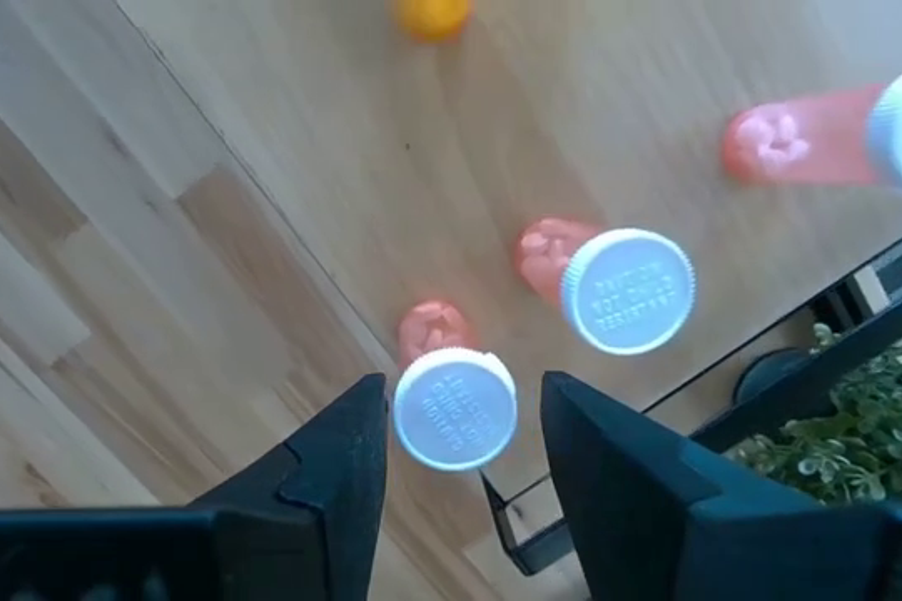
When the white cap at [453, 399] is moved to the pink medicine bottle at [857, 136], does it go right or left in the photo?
right
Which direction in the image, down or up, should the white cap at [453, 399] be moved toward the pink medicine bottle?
up
